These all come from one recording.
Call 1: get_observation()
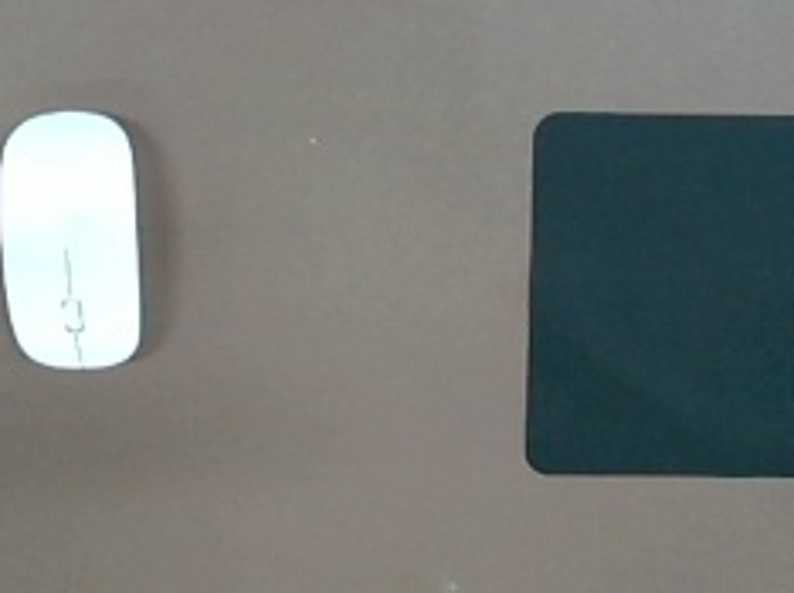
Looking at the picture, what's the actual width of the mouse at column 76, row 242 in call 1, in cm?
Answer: I'd estimate 6.0 centimetres.
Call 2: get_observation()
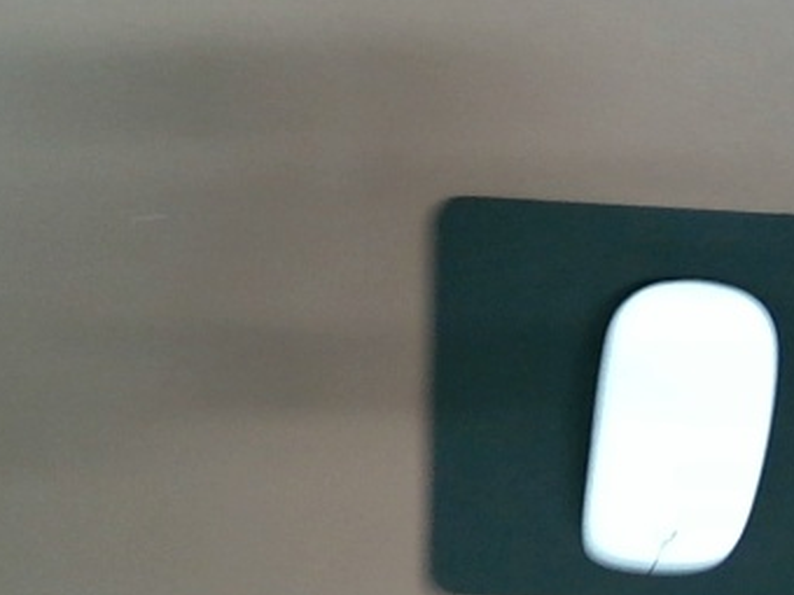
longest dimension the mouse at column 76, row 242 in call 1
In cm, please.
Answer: I'd put the mouse at column 76, row 242 in call 1 at 11.1 centimetres.
